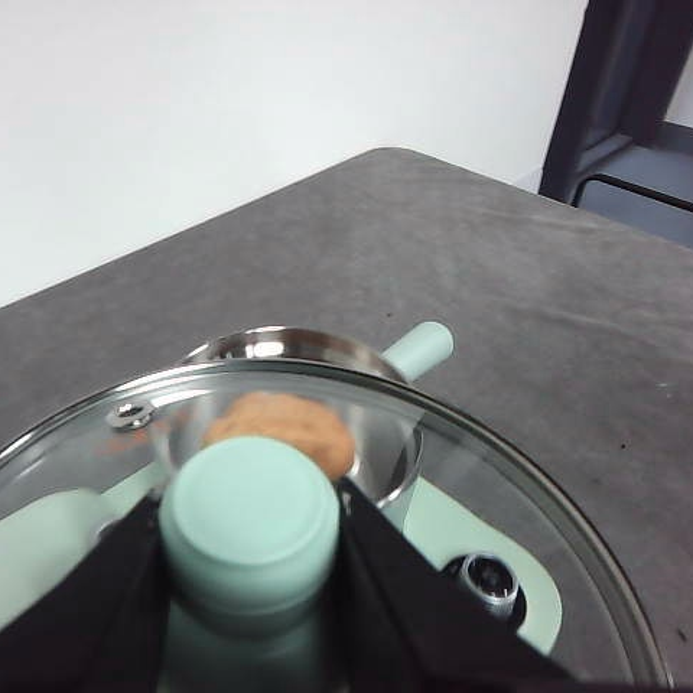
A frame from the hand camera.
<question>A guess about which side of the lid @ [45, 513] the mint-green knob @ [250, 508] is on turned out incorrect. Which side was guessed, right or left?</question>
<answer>left</answer>
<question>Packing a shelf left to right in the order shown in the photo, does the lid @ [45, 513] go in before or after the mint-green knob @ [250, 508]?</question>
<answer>before</answer>
